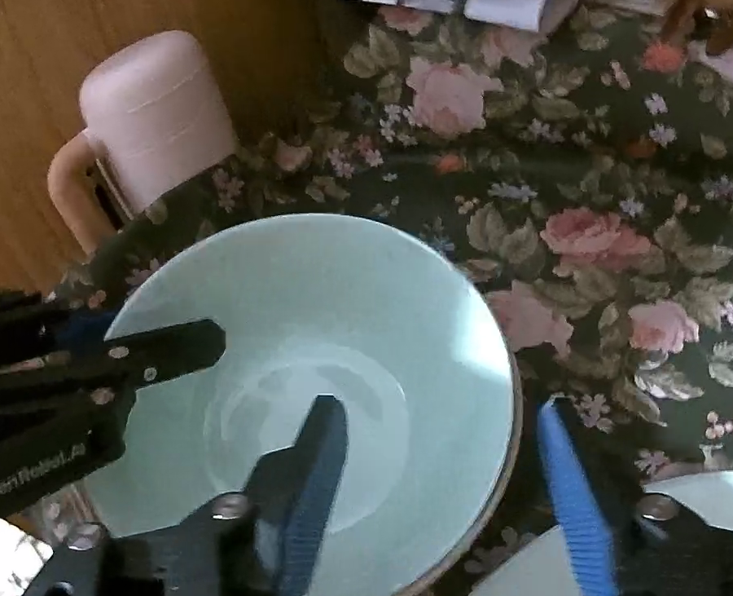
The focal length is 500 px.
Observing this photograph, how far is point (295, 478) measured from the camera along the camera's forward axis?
0.08 meters

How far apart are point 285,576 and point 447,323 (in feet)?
0.38

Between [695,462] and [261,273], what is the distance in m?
0.19

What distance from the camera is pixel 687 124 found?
0.721ft

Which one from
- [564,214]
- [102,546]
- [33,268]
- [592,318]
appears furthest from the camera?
[33,268]

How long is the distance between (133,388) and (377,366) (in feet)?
0.30

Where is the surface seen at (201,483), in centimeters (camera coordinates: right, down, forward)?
(-6.5, 7.0, 17.7)

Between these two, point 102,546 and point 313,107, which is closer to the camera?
point 102,546

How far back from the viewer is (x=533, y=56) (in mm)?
240

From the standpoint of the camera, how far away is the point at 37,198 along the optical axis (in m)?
0.28

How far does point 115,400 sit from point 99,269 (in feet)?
0.54

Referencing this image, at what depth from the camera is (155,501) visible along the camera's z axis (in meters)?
0.16

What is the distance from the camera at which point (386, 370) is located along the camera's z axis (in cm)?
18.9

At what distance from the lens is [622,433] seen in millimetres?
181

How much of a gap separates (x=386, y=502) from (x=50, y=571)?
11.4cm

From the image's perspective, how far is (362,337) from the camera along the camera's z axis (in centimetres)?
19.6

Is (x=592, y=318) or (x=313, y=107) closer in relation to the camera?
(x=592, y=318)

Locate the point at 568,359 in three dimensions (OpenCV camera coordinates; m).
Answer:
(0.090, 0.028, 0.212)

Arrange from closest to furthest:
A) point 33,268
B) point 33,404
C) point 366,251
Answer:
point 33,404
point 366,251
point 33,268

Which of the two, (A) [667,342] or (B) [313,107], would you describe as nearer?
(A) [667,342]

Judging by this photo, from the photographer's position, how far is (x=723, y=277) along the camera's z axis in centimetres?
21.4

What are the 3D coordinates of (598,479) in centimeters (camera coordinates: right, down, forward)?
(4.0, 3.3, 7.8)

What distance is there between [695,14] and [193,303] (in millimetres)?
349
